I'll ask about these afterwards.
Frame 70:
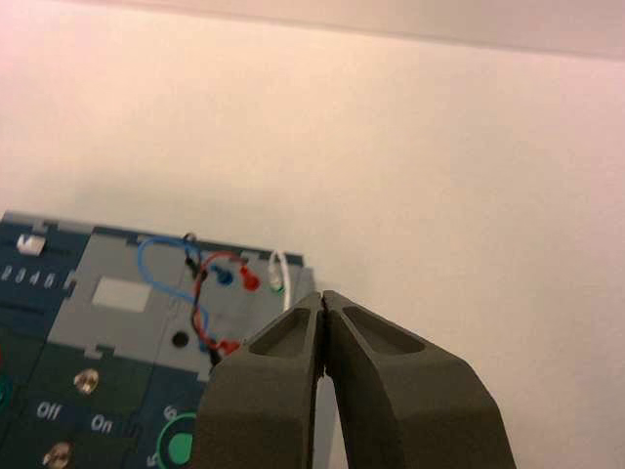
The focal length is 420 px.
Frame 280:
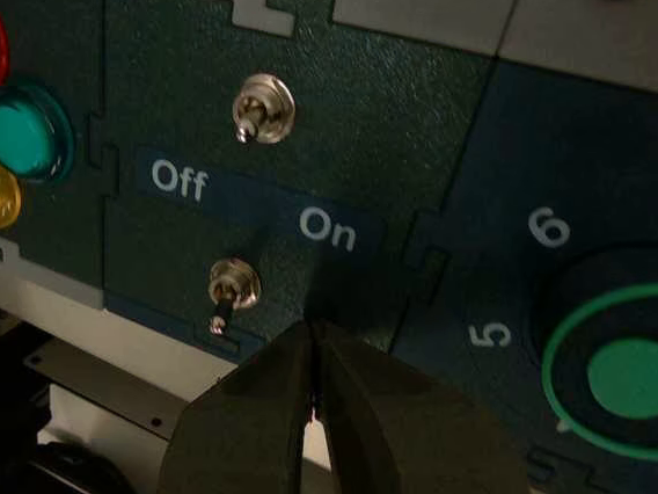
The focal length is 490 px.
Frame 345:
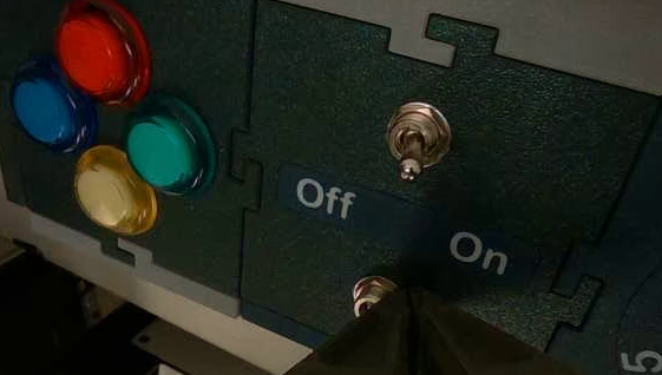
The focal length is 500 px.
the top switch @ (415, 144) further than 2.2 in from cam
Yes

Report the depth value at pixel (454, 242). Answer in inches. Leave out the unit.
5.3

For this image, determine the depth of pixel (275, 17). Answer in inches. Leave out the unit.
5.3

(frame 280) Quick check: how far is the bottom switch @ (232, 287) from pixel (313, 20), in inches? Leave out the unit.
3.0

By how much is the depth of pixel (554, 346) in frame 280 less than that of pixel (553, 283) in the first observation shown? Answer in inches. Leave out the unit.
12.4

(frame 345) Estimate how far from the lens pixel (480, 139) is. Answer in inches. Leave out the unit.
4.8

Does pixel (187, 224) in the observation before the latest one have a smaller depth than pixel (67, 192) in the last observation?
Yes

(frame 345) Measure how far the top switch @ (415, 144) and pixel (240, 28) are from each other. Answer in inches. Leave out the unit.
2.3

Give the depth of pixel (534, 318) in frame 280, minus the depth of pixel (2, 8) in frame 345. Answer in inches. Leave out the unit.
-1.9

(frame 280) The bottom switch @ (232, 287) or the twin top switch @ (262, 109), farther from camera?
bottom switch

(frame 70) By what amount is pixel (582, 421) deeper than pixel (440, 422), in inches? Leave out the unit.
11.7

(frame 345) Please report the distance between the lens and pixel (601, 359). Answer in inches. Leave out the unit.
5.0

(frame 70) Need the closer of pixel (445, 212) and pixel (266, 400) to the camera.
pixel (266, 400)

